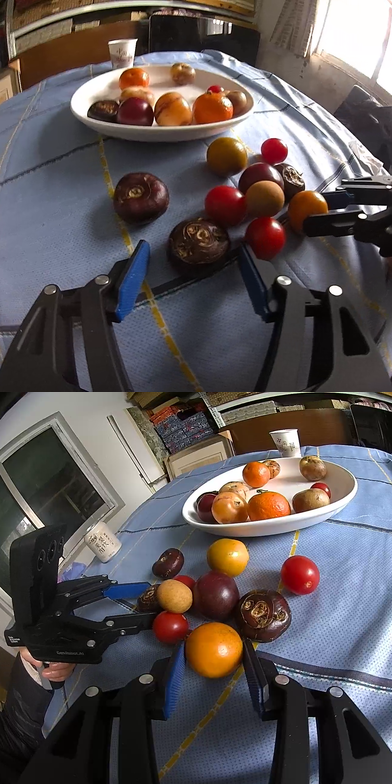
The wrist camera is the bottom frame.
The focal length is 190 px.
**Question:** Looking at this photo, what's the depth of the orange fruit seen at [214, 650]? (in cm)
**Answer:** 10.1 centimetres

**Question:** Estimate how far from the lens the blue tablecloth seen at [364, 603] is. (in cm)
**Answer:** 9.6 centimetres

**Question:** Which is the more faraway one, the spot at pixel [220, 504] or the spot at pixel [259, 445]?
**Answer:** the spot at pixel [259, 445]

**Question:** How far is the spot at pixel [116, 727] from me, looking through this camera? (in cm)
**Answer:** 11.9 centimetres

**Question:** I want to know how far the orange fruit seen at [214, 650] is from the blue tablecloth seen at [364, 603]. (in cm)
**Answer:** 11.7 centimetres

